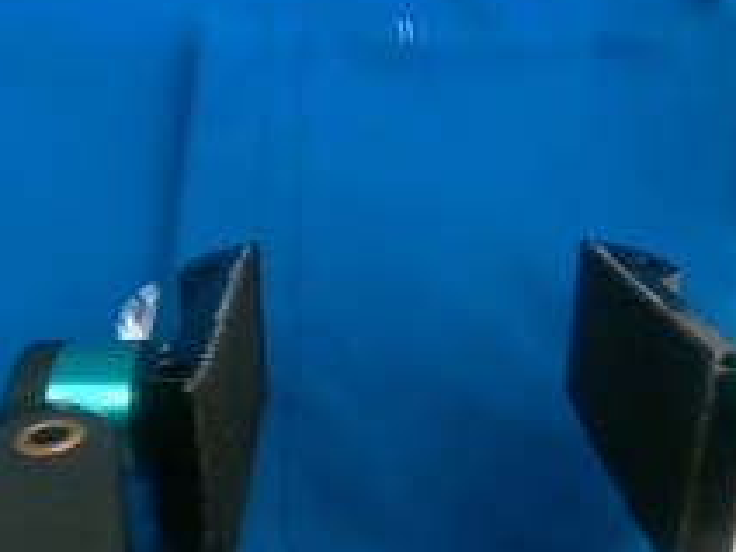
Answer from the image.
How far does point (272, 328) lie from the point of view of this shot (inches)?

roughly 4.6 inches

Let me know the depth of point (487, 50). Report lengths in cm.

roughly 15.5 centimeters

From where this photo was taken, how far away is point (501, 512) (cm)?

roughly 12.2 centimeters

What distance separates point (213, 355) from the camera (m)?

roughly 0.078 meters

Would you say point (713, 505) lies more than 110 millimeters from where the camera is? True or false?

false

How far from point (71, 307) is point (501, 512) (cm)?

roughly 7.9 centimeters

